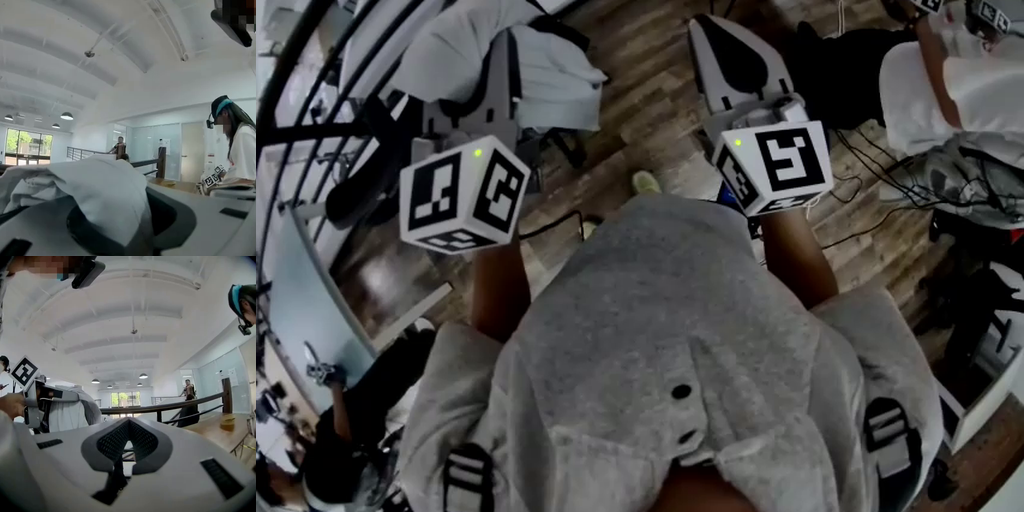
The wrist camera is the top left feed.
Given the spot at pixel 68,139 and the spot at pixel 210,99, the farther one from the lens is the spot at pixel 68,139.
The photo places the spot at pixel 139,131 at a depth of 4.9m.
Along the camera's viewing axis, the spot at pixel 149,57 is 2.5m out.
